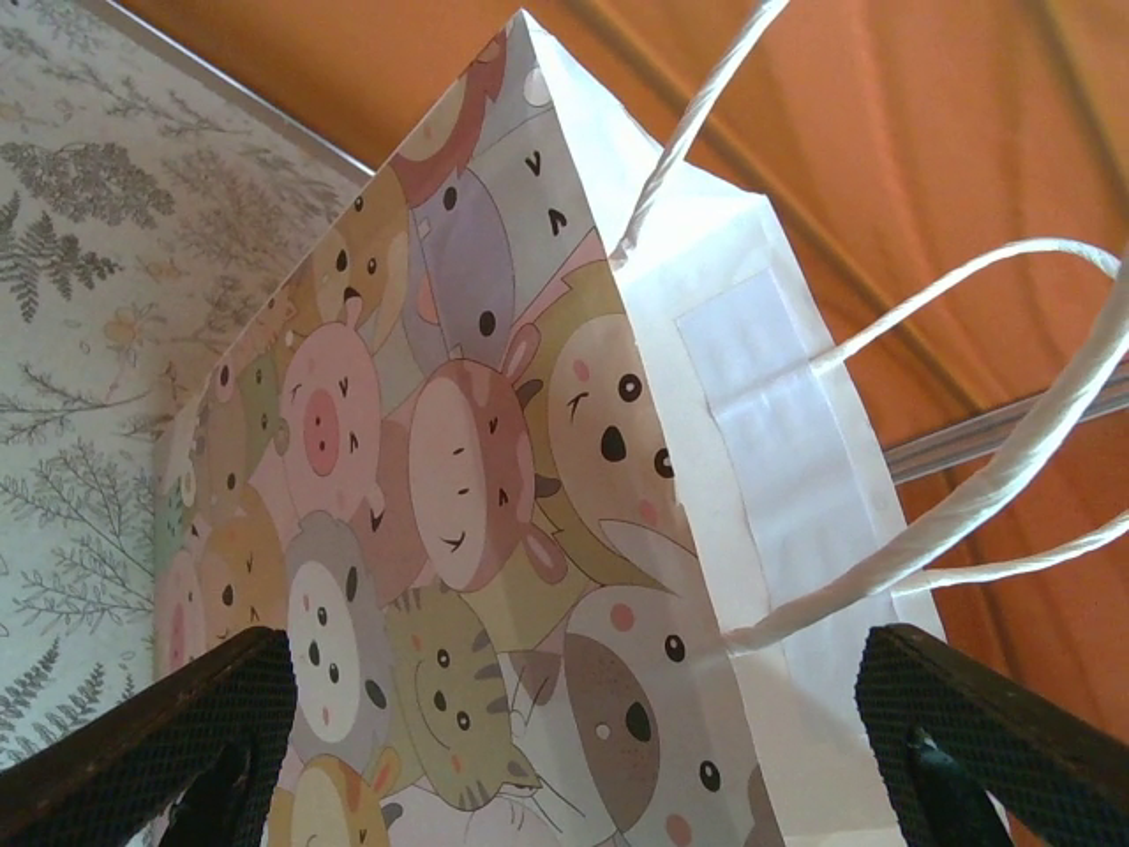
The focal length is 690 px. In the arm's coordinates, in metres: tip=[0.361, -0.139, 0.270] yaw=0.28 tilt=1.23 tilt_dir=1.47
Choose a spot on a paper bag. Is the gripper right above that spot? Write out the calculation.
Paper bag: at (491, 463)
Going straight down, the gripper lands at: (65, 805)
Gap right in the picture ≈ 0.012 m
Gap up in the picture ≈ 0.053 m
Picture right, in the arm's axes = (cos(yaw), sin(yaw)) = (cos(0.28), sin(0.28)) = (0.961, 0.276)
Picture up, in the arm's axes = (-sin(yaw), cos(yaw)) = (-0.276, 0.961)
Move = gap right × picture right + gap up × picture up = 0.012 × (0.961, 0.276) + 0.053 × (-0.276, 0.961) = (-0.003, 0.054) m
Goal = tip + move = (0.361, -0.139) + (-0.003, 0.054) = (0.358, -0.085) m
Length of the move = √((-0.003)² + 0.054²) = 0.054 m
Lined up (within 0.02 m)? 0.054 ≥ 0.02, so no
